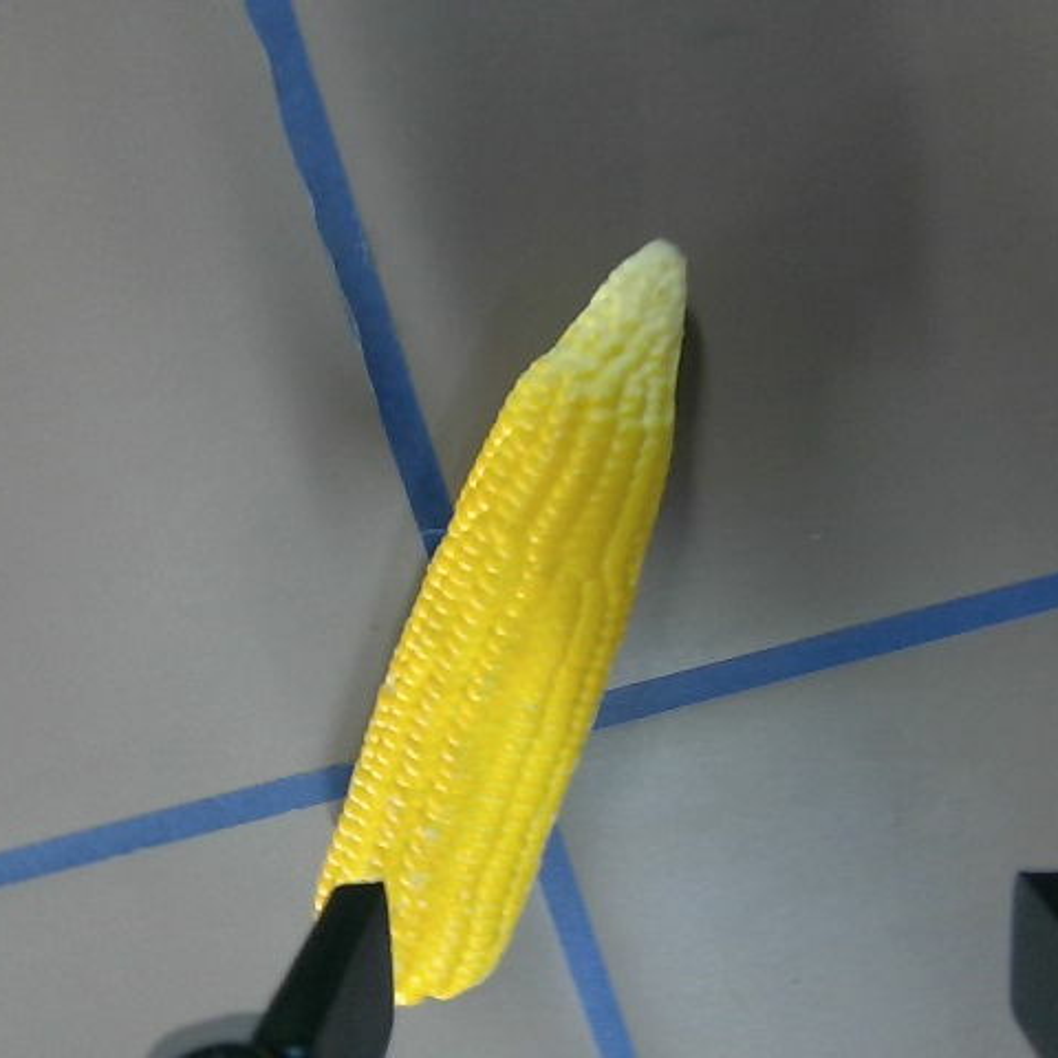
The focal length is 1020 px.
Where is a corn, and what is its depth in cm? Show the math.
Position in the image: (499, 673)
Endpoints: (424, 583), (614, 654)
Size in the image = √((614 − 424)² + (654 − 583)²) = 203 px
Real size ≈ 4.5 cm
Distance from the camera = focal length × real size / size in the image = 1020 × 4.5 / 203 = 22.6 cm
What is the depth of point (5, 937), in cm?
28.3
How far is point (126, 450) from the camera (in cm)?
24.7
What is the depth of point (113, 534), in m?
0.25
